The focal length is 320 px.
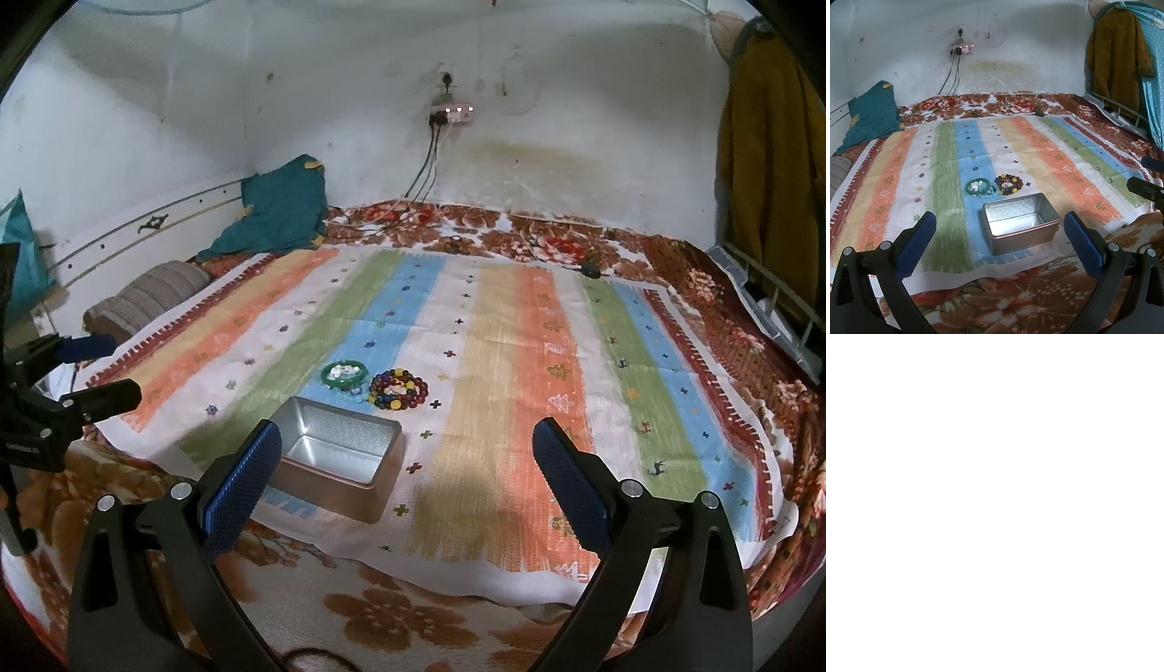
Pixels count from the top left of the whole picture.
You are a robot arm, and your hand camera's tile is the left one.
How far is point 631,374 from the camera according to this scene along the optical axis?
47.7 centimetres

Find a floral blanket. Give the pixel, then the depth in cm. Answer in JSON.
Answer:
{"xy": [413, 610], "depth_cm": 15.1}

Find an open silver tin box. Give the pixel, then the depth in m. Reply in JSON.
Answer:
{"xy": [338, 465], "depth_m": 0.348}

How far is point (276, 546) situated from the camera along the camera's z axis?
201 mm

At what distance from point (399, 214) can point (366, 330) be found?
28.84 inches

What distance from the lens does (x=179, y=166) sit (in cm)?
87.2

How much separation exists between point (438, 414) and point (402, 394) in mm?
65

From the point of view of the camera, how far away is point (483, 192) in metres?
1.084

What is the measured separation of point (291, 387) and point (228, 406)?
107mm

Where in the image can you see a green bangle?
[344,372]

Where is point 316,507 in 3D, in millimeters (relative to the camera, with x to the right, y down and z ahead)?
(-101, 179, 292)

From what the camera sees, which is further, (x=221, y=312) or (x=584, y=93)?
(x=584, y=93)

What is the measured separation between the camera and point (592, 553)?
0.758ft

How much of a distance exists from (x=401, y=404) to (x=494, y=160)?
979 mm

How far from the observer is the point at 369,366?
20.27 inches

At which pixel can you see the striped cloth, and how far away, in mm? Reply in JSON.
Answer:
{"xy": [515, 361], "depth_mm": 511}

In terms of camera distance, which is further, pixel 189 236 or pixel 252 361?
pixel 189 236

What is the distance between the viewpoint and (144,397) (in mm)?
405

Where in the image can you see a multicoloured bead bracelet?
[398,390]

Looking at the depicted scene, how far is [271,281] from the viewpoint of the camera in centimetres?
79.1

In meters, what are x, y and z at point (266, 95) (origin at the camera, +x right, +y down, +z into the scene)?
(-0.672, -1.121, 1.034)

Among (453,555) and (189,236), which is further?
(189,236)
